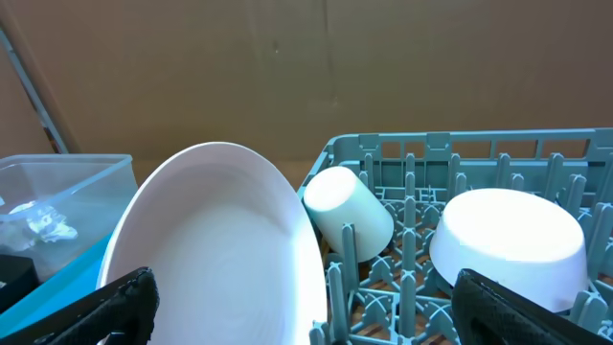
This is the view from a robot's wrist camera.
fingertips to the bowl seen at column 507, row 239, forward component along the tool axis only? No need to be exact. Don't use digits.
Twelve centimetres

How big is the gap between the gripper tips and the cup? No need to be exact. Don't use digits.
Twenty centimetres

How much reach is still needed along the approach axis to get level with the plate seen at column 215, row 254? No need to be exact. Don't use digits.
Nine centimetres

